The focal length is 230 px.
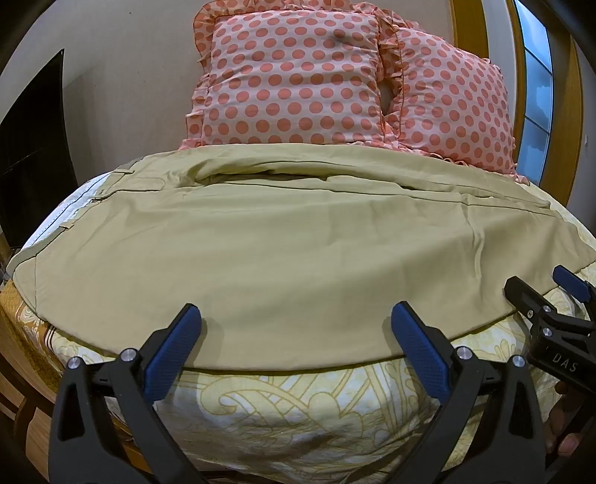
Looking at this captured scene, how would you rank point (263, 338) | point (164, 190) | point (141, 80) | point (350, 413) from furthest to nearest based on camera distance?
point (141, 80)
point (164, 190)
point (263, 338)
point (350, 413)

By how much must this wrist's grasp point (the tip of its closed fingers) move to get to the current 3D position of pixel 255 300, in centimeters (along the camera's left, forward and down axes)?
(2.4, 0.1, -0.2)

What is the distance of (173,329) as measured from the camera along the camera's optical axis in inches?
3.36

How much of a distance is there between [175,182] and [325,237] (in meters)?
0.231

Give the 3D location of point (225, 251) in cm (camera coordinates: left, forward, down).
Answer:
(5.3, 16.6, 0.6)

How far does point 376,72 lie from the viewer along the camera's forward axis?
433 millimetres

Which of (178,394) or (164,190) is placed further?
(164,190)

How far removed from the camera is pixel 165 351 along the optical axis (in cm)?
7.2

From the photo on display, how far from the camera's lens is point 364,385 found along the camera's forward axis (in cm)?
8.8

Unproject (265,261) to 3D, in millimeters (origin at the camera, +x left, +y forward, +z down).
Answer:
(22, 157, 12)

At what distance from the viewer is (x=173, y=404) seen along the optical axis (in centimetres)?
7.7

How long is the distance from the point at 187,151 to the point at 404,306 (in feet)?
1.604

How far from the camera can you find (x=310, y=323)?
0.382 feet

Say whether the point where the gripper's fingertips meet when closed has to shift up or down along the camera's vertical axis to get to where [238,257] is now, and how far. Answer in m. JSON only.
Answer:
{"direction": "up", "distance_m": 0.025}

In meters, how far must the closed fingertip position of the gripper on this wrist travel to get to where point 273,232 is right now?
0.068

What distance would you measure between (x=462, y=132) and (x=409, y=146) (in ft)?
0.499

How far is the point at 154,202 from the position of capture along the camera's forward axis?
0.761ft

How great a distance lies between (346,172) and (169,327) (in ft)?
0.836

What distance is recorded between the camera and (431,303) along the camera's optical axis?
0.121 m

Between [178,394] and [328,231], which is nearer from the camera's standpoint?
[178,394]

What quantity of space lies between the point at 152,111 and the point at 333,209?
685 millimetres

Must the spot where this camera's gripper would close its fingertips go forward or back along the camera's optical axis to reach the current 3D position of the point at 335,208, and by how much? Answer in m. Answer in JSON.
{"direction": "forward", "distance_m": 0.074}

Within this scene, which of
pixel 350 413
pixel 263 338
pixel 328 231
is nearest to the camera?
pixel 350 413

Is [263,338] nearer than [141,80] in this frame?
Yes

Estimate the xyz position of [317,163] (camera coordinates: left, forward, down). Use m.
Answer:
(-0.025, 0.266, -0.098)

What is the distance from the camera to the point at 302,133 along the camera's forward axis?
0.441 meters

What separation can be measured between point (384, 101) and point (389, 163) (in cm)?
35.4
